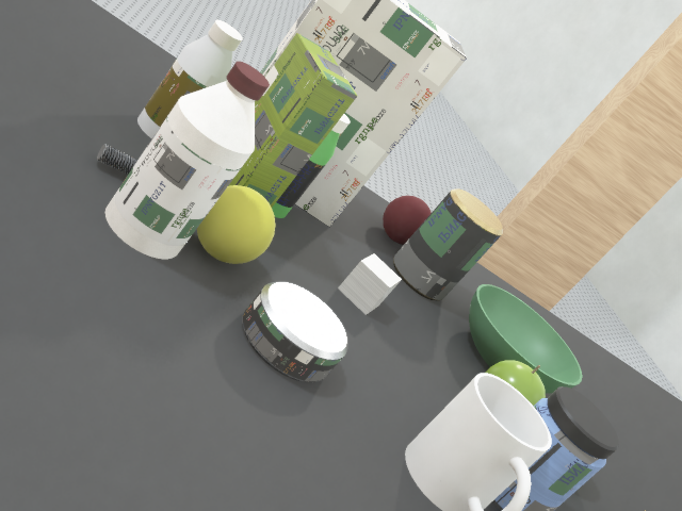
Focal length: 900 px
Input: How far back from the lens is the box near <294, 116> in m? No need to be exact. Answer in JSON.
Output: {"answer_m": 0.77}
Input: What distance is there between the can near <448, 245> and the box near <294, 116> in m? No need to be exact. Answer in JSON.
Output: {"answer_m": 0.27}
Input: Please report the distance between the lens and the surface at <181, 190>. Measure in m. No need to be exact. Answer in JSON.
Output: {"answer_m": 0.68}
Input: How far back from the lens is the bowl near <521, 336> in m? No need to be exact. Answer in JSON.
Output: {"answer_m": 1.04}
Input: Distance of the surface at <280, 235> from camera < 0.7 m? Answer in JSON.
Output: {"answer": false}
